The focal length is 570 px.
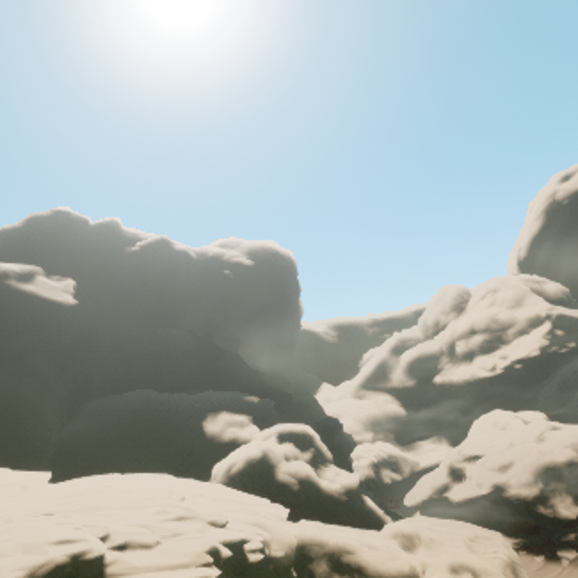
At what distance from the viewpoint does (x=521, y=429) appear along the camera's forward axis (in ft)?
151

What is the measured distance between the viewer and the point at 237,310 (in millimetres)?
60504

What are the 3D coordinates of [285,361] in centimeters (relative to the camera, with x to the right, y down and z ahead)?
(-6, 802, 6303)

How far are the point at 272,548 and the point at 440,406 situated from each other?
2321 inches

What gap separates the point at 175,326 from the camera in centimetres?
5895

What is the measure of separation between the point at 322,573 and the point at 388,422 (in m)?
51.9

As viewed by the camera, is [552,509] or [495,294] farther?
[495,294]

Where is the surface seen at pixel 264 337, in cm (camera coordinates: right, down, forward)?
(-235, 523, 6248)

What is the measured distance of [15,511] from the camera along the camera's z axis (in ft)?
62.1

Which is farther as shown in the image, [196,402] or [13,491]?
[196,402]

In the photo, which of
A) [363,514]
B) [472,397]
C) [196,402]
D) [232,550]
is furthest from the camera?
[472,397]

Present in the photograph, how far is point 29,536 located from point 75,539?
1.41m

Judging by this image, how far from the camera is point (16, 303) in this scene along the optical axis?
159 feet

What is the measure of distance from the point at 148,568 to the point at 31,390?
98.4 feet

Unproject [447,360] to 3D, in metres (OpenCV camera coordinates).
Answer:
(21.68, 9.73, 75.29)

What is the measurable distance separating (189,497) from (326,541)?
6.86 meters

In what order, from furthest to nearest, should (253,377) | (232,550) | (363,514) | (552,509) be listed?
(253,377) > (552,509) > (363,514) > (232,550)

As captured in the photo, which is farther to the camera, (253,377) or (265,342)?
(265,342)

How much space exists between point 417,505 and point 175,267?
117 ft

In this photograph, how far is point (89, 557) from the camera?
14776 millimetres

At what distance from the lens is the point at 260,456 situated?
31.9 meters

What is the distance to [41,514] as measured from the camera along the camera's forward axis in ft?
60.0

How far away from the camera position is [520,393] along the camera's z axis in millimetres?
67068
